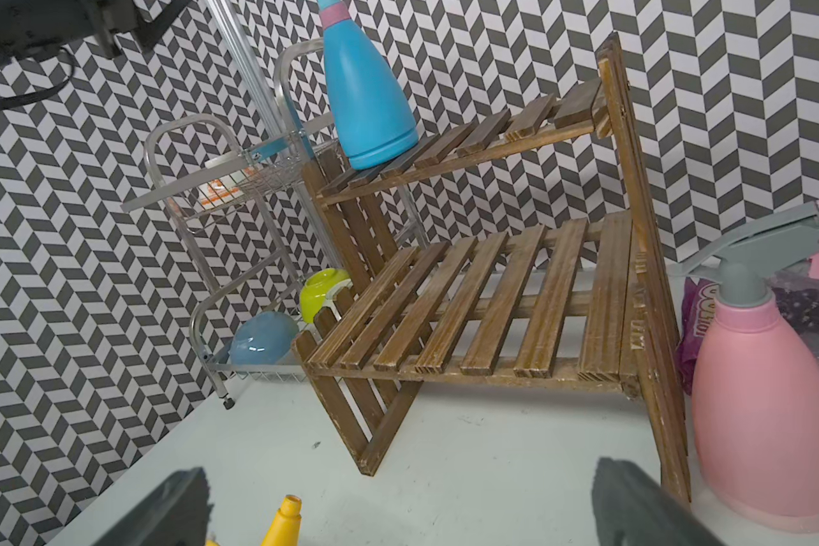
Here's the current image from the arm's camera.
If the arm reached for the image centre instead of the pink spray bottle located at column 766, row 414, which way would it be off from the pink spray bottle located at column 766, row 414, left or right? -> left
In the camera image, if the gripper moves a little to the left, is it moving away from or toward the pink spray bottle located at column 766, row 414? -> away from
